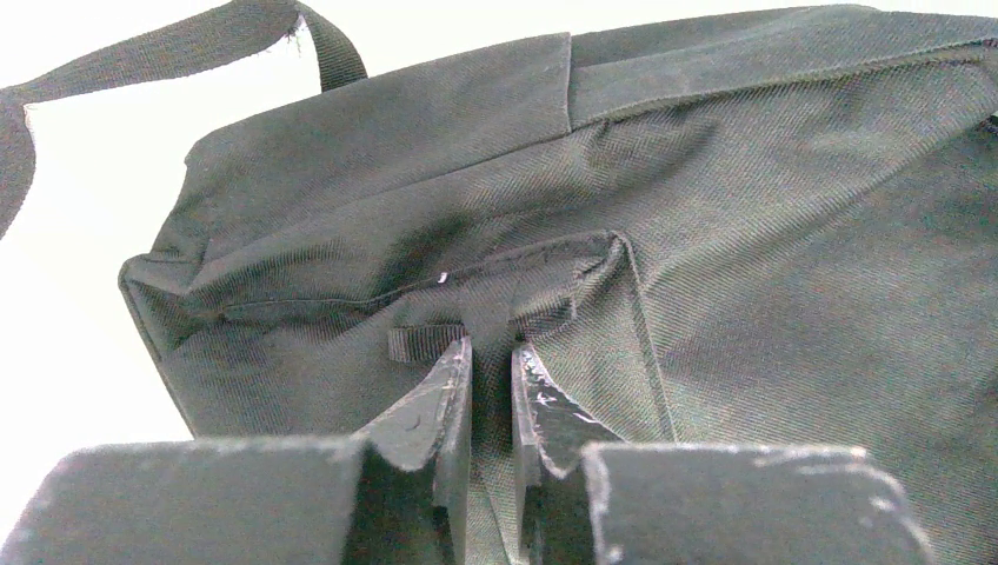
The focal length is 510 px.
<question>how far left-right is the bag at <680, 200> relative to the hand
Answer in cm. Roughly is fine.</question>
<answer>6 cm to the right to line up with the bag at <680, 200>.</answer>
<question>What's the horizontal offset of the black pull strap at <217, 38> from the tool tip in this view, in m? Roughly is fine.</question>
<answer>Looks like 0.14 m to the left.</answer>
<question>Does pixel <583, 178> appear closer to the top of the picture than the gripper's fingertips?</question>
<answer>Yes.</answer>
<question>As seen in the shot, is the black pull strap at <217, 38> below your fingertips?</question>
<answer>No.</answer>
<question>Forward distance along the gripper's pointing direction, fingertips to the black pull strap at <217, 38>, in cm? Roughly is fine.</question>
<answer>I'd say 17 cm.</answer>
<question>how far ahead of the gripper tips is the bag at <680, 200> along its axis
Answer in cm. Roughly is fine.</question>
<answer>It's 4 cm.</answer>
